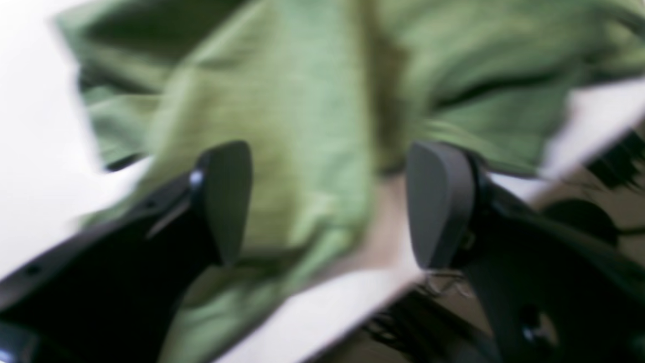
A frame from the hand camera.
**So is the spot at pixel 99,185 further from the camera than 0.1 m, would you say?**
yes

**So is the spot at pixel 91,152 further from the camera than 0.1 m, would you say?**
yes

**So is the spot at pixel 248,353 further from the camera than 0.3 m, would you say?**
no

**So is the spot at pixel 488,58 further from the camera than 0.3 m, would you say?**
no

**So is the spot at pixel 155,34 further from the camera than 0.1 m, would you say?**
yes

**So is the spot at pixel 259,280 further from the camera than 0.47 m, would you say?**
no

